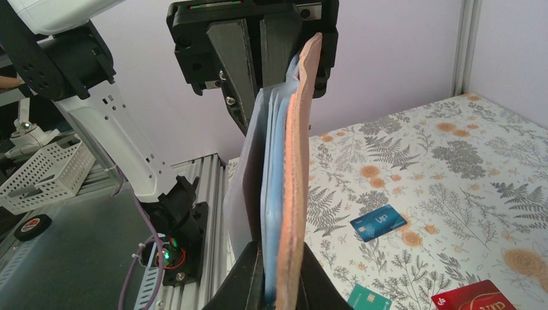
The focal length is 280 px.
Q: In the image, is the red card at pixel <478, 296> down or up with respect to the white basket at pixel <25, 193>?
A: Down.
Q: Please state whether the blue card at pixel <381, 221> is down or up from the red card at pixel <478, 296> in the image frame.
A: Up.
Q: Which way along the image's horizontal axis does the blue card at pixel <381, 221> need to go to meet the red card at pixel <478, 296>? Reply with left or right.
A: Right.
Q: Is the white basket at pixel <25, 193> positioned nearer to the camera than the blue card at pixel <381, 221>, or farther away from it? Answer with closer or farther.
A: Farther.
